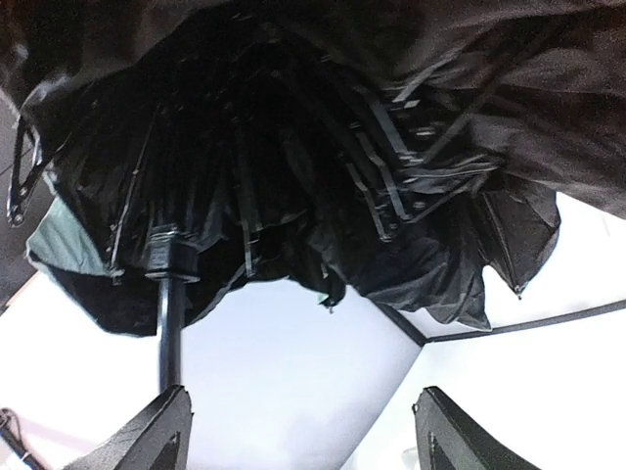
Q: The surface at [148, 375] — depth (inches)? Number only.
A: 27.2
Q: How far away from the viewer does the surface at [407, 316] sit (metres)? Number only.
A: 0.957
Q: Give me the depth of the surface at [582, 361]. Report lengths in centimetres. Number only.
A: 39.9
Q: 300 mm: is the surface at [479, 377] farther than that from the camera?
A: yes
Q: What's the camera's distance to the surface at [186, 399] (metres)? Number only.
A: 0.091
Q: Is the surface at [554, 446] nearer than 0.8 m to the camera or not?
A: yes
